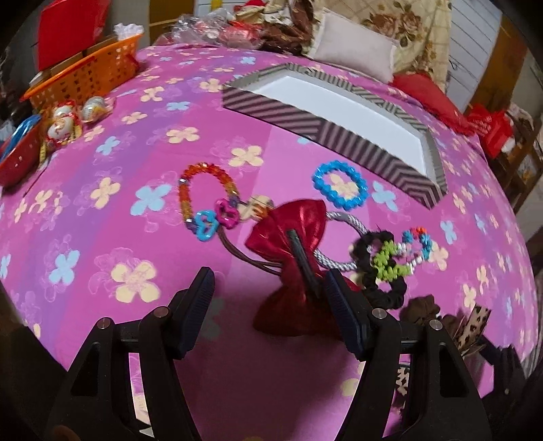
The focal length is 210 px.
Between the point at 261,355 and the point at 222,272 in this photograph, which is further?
the point at 222,272

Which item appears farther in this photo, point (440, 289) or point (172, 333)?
point (440, 289)

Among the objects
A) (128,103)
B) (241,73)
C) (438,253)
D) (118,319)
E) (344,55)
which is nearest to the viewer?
(118,319)

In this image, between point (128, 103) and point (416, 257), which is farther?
point (128, 103)

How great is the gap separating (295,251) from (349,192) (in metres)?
0.110

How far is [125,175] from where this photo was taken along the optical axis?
0.181 meters

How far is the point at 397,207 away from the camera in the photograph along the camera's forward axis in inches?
8.14

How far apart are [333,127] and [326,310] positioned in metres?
0.193

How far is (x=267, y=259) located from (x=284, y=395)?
0.100m

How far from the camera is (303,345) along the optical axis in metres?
0.122

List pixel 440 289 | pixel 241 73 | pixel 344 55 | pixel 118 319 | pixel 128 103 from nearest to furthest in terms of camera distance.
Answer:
pixel 118 319, pixel 440 289, pixel 128 103, pixel 241 73, pixel 344 55

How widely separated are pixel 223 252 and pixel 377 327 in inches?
4.60

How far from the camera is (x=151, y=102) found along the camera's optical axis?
26.9 cm

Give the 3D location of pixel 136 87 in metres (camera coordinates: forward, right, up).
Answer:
(0.316, -0.287, 0.294)

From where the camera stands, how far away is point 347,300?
8.6 cm

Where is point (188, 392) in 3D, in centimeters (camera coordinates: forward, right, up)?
(9.3, -5.2, -11.0)

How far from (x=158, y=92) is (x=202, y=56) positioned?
323 mm

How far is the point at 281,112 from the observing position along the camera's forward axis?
0.766 feet

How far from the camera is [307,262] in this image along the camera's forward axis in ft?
0.424

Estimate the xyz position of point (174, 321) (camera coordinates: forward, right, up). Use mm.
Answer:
(71, -37, -40)

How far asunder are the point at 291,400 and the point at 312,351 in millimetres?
39

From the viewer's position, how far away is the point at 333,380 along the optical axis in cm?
10.9

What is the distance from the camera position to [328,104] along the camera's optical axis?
32.0cm
